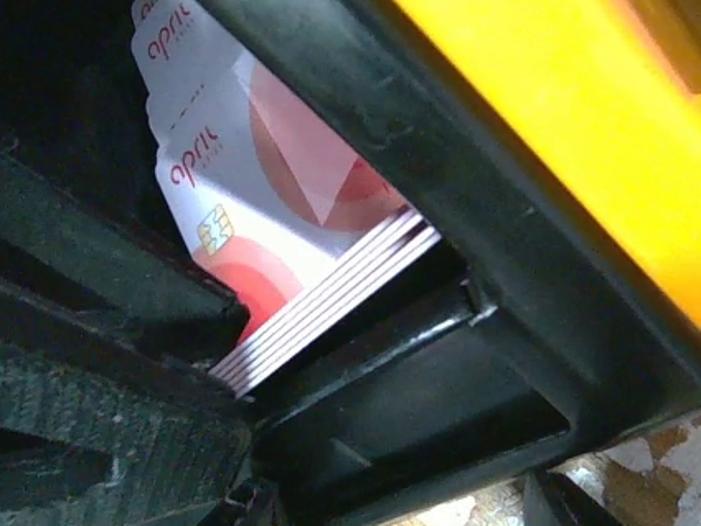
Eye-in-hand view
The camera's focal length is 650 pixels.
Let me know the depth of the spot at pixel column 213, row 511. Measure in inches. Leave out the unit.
3.2
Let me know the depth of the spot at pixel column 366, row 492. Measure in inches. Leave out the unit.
3.3
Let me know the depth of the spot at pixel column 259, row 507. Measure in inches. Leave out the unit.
3.3
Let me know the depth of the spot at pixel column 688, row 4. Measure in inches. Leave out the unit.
3.3
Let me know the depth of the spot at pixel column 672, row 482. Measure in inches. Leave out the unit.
3.5
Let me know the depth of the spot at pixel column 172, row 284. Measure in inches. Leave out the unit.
3.8
